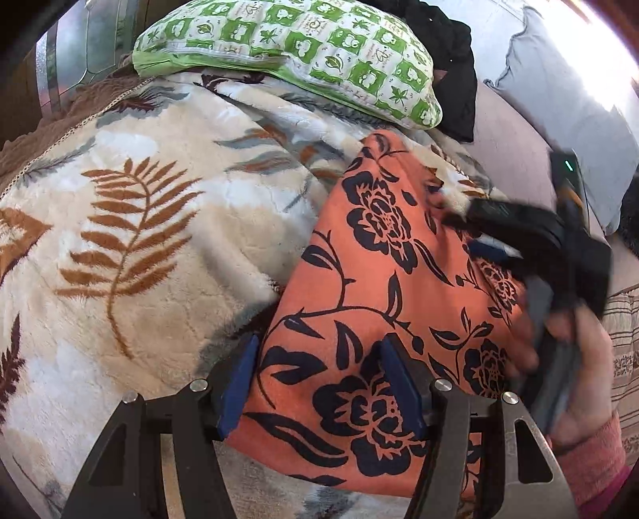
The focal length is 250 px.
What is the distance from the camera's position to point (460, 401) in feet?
0.20

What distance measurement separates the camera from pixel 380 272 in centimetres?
14.3

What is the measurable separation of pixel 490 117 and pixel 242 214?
1.598ft

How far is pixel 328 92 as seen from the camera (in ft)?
0.90

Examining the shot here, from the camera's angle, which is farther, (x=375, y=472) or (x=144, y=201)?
(x=144, y=201)

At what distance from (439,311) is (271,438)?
0.441 feet

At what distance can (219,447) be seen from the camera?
0.306 ft

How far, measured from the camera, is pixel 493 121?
1.021 feet

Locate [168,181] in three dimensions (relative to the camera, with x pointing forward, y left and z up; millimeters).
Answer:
(164, 124, 76)

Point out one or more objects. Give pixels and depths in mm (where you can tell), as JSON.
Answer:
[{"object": "leaf-print blanket", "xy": [140, 240], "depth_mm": 133}, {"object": "green checked pillow", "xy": [304, 52]}, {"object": "orange floral garment", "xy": [383, 288], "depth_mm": 139}]

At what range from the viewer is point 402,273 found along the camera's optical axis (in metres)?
0.15

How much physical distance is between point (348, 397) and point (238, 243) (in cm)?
11.4

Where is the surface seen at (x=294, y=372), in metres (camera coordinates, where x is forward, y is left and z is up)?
(0.102, 0.011, -0.044)

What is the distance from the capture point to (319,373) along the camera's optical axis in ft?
0.34

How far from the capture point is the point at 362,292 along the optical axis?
0.13 meters

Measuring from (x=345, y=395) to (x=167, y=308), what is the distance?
4.17 inches

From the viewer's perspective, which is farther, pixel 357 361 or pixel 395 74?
pixel 395 74

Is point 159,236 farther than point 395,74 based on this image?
No
